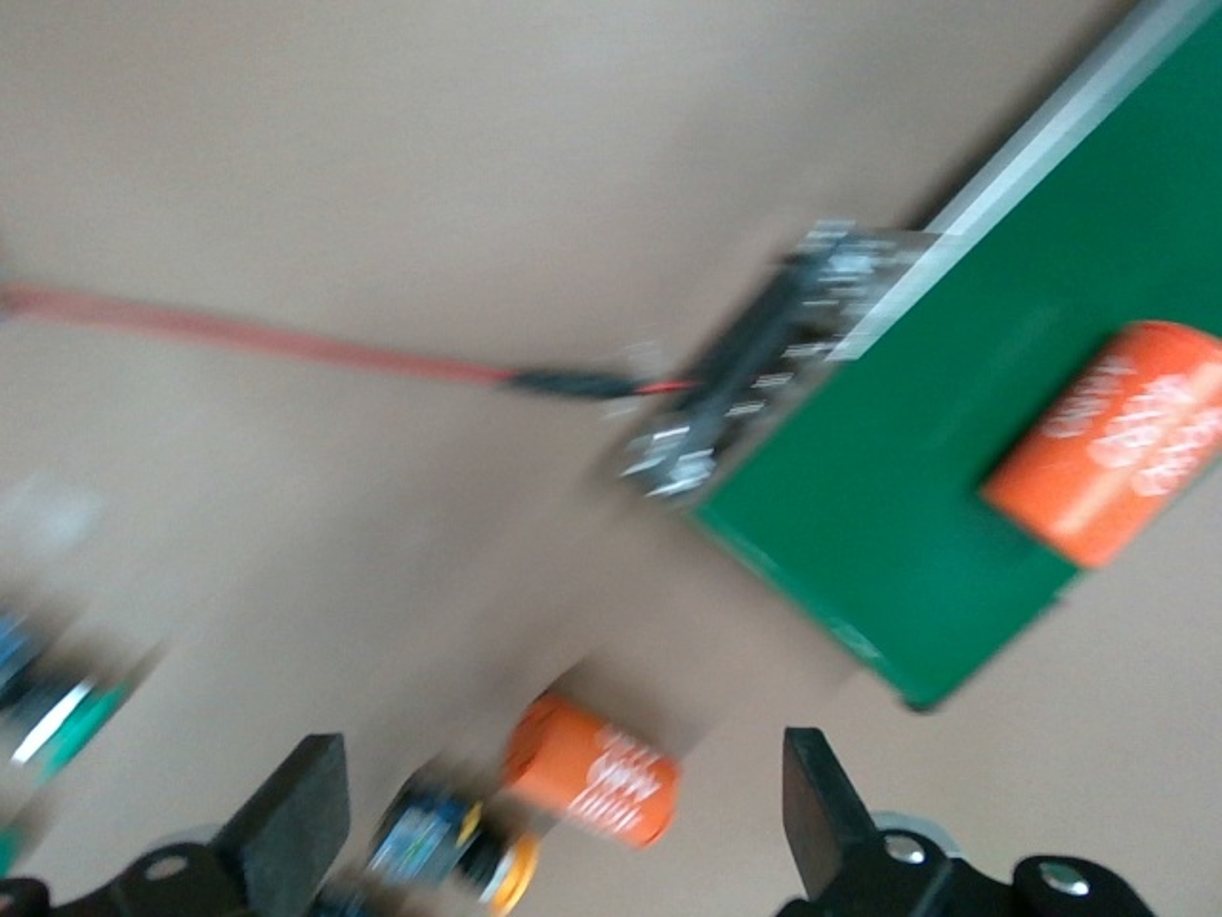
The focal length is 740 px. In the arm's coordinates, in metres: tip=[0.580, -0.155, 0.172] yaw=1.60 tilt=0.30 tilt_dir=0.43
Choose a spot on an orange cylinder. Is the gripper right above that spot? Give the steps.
Orange cylinder: pixel (1131, 430)
Spot straight below the gripper: (544, 464)
Error right in the picture ~ 0.212 m
Error up in the picture ~ 0.030 m
Picture right, in the arm's axes = (cos(yaw), sin(yaw)) = (cos(1.60), sin(1.60)) = (-0.029, 1.000)
Picture up, in the arm's axes = (-sin(yaw), cos(yaw)) = (-1.000, -0.029)
Move = error right * picture right + error up * picture up = 0.212 * (-0.029, 1.000) + 0.030 * (-1.000, -0.029) = (-0.036, 0.211) m
New position = tip + move = (0.580, -0.155) + (-0.036, 0.211) = (0.544, 0.056) m
Distance to move = sqrt((-0.036)**2 + 0.211**2) = 0.214 m
Lined up (within 0.02 m)? 0.214 >= 0.02, so no
